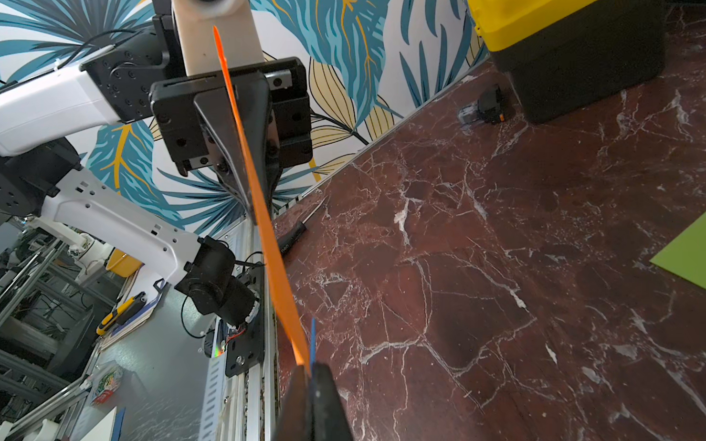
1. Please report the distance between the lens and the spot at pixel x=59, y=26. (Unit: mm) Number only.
500
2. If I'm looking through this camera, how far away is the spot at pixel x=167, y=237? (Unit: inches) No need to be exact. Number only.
17
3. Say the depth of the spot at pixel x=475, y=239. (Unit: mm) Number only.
425
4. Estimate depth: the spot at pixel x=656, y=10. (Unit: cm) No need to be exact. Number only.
38
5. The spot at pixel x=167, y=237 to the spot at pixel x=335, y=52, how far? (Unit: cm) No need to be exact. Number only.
47
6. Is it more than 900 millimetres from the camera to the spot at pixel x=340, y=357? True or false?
false
